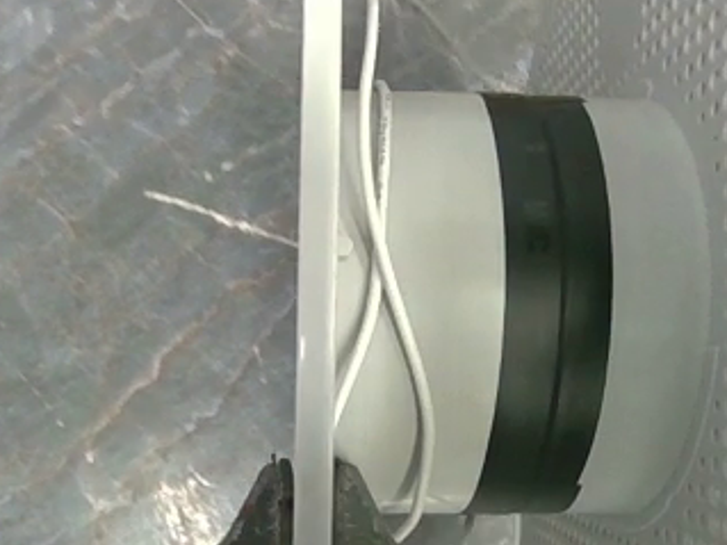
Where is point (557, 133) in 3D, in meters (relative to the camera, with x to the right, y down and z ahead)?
(0.032, -0.023, 0.154)

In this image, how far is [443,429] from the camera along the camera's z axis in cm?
14.5

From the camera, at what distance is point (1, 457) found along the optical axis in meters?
0.278

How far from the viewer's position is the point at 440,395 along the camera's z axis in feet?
0.472

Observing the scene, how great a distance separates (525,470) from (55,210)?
19.8 centimetres

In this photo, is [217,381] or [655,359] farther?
[217,381]

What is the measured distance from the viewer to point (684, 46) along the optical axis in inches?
6.27

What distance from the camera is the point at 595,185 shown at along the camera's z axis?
149 mm

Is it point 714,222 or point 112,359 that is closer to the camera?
point 714,222

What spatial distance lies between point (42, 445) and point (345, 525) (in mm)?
196

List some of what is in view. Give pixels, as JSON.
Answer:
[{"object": "thin white cable", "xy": [379, 247]}]

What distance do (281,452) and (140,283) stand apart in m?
0.071

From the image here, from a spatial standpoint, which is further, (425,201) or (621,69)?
(621,69)

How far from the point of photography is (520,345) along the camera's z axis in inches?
5.60

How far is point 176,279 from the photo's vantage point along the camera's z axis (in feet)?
0.948

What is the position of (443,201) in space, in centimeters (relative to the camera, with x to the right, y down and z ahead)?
(1.3, -1.1, 14.6)

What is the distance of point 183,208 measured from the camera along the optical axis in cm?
29.3

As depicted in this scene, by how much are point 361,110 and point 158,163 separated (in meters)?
0.160
